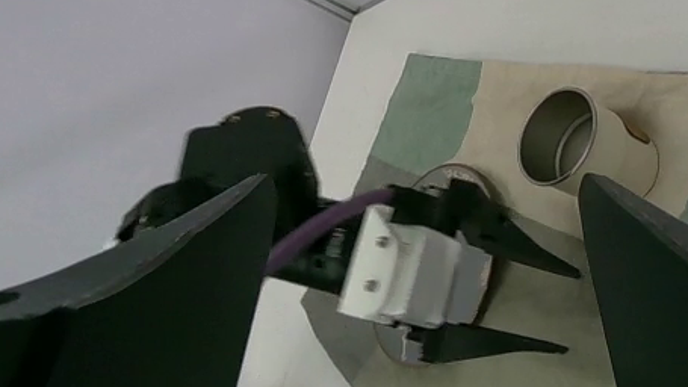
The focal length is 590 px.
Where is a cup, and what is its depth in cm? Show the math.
Position in the image: (572, 136)
Opposite edges: (524, 127), (656, 165)
Span in pixels = √((656 - 524)² + (165 - 127)²) = 137 px
Actual span ≈ 10.4 cm
Depth = focal length · actual span / span in pixels = 590 · 10.4 / 137 = 44.8 cm
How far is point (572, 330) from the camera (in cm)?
44.7
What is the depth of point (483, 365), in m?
0.508
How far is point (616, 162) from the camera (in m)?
0.423
